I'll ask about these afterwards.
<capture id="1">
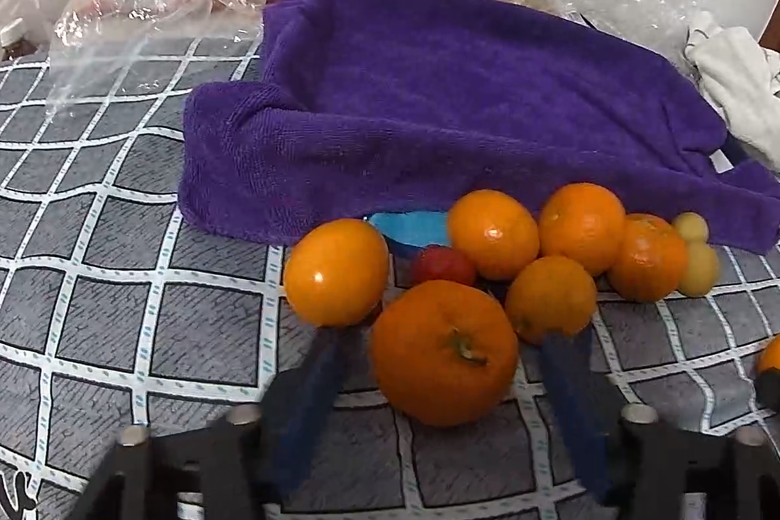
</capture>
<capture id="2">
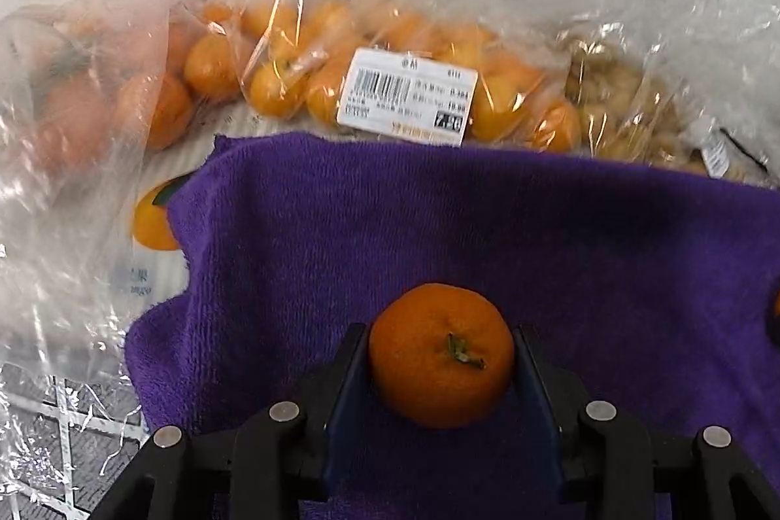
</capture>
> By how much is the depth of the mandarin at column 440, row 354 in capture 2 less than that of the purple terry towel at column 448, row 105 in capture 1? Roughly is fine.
127 millimeters
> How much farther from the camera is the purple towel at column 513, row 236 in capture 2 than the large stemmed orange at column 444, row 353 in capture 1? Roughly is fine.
54 millimeters
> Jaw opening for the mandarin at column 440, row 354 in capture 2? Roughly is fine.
38 millimeters
